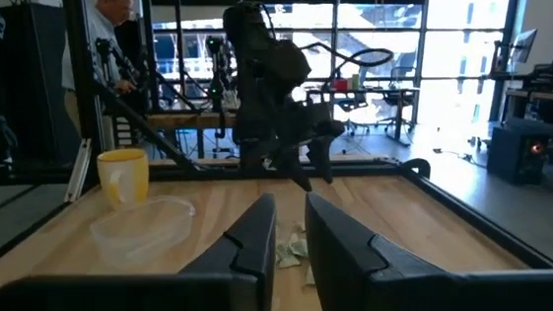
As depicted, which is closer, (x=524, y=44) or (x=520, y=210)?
(x=520, y=210)

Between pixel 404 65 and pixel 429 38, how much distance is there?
17.72 inches

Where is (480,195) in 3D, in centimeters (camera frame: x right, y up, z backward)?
(168.9, -33.5, -270.7)

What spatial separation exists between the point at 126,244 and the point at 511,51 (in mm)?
4817

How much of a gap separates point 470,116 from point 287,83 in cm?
477.8

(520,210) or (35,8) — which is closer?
(520,210)

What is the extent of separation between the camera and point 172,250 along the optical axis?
46.3 cm

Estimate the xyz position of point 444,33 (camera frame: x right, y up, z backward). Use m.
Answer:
(2.203, 1.612, -4.292)

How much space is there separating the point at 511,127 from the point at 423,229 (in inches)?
126.26

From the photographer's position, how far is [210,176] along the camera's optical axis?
0.749 m

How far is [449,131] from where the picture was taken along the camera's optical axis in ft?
14.648

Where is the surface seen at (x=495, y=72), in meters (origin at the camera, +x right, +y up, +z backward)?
(2.633, 0.999, -3.940)

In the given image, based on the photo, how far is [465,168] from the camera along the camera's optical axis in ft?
11.222

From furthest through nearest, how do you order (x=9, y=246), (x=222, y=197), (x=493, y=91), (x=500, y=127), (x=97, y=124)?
(x=493, y=91), (x=500, y=127), (x=97, y=124), (x=222, y=197), (x=9, y=246)

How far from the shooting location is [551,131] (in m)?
2.877

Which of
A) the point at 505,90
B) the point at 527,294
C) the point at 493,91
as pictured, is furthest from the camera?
the point at 493,91

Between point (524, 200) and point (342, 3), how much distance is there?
305.6 centimetres

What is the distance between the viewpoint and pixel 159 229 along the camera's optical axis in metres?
0.434

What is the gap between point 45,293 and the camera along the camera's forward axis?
34mm

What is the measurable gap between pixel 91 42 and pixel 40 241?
0.422m

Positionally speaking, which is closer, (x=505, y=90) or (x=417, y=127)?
(x=505, y=90)

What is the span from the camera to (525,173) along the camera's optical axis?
2.961 m

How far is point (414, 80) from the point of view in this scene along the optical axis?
14.489 feet
